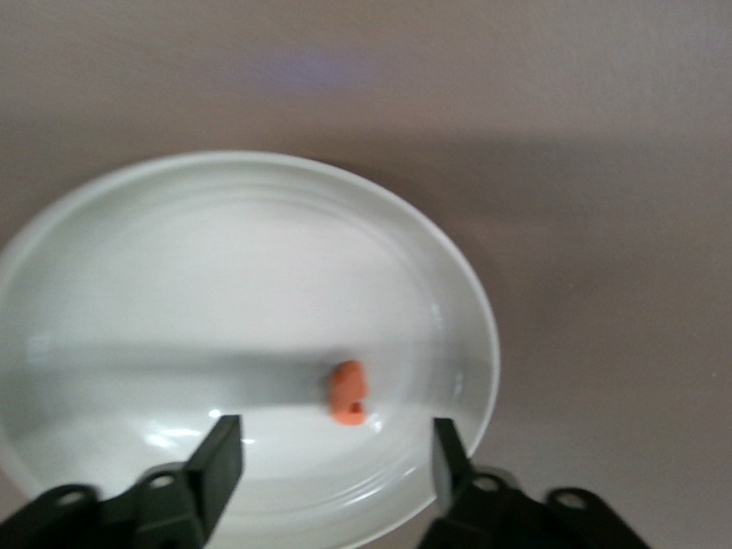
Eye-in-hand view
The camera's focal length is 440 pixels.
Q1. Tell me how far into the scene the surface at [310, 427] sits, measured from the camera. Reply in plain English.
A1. About 21.0 centimeters.

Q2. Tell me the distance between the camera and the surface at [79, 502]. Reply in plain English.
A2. Looks like 10.2 centimeters.

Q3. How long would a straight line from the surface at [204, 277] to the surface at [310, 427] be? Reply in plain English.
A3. Somewhere around 8.8 centimeters.

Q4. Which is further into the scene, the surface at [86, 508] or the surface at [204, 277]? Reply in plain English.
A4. The surface at [204, 277].

